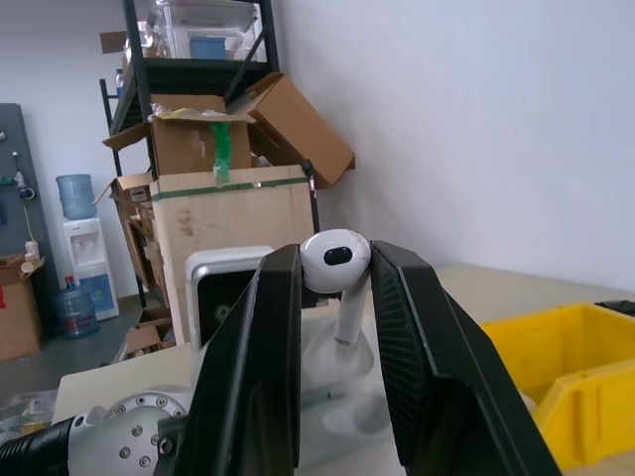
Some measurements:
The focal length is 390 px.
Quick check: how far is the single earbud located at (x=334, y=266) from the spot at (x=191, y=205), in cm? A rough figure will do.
92
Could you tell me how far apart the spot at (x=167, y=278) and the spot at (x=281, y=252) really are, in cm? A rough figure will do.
97
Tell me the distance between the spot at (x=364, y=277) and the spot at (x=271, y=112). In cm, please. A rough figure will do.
100
